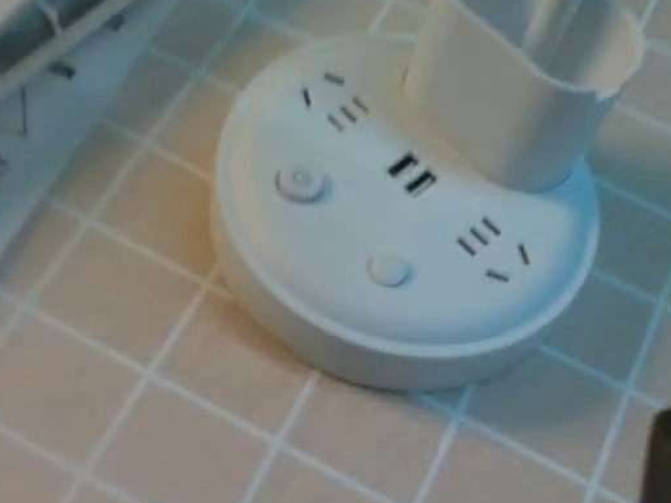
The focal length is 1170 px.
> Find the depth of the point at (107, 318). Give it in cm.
37.7 cm
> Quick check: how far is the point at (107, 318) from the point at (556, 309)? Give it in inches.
5.6 in
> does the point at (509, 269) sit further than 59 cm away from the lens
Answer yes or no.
No
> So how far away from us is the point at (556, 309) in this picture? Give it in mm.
374 mm
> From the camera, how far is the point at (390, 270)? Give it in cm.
36.5 cm
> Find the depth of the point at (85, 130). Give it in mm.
406 mm
